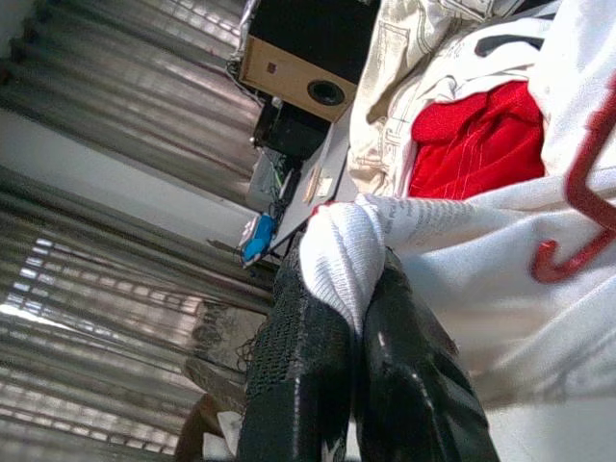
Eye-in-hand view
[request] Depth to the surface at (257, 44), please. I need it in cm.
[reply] 108.4 centimeters
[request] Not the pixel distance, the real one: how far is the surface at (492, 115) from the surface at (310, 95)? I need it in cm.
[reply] 100.8 centimeters
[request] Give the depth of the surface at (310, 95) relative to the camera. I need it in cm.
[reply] 123.5 centimeters
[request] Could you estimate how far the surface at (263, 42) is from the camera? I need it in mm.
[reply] 1068 millimeters
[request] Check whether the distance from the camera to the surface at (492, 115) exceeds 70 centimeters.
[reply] no
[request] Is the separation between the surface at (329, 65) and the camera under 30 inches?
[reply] no
